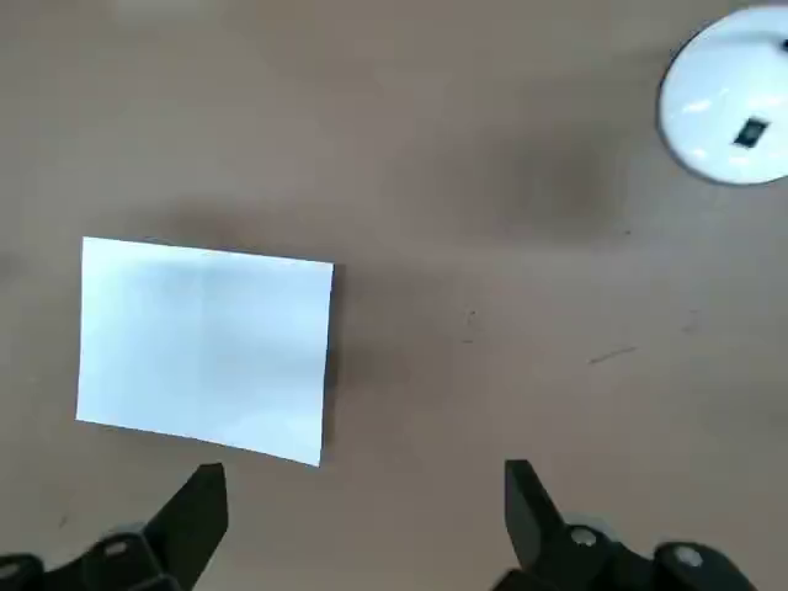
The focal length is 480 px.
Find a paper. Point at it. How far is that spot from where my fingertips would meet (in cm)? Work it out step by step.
Where the fingertips would meet: at (369, 464), depth ≈ 15.6 cm
Paper: at (206, 341), depth ≈ 50.6 cm
Ahead = object depth − fingertip depth = 50.6 − 15.6 = 35.0 cm
Right of the fingertips ≈ -19.3 cm
Down from the fingertips ≈ -0.8 cm
Straight-line distance = √(ahead² + right² + down²) = √(35.0² + (-19.3)² + (-0.8)²) = 40.0 cm
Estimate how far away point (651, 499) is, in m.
0.44
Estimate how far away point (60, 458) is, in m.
0.56
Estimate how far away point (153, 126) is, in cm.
49.4
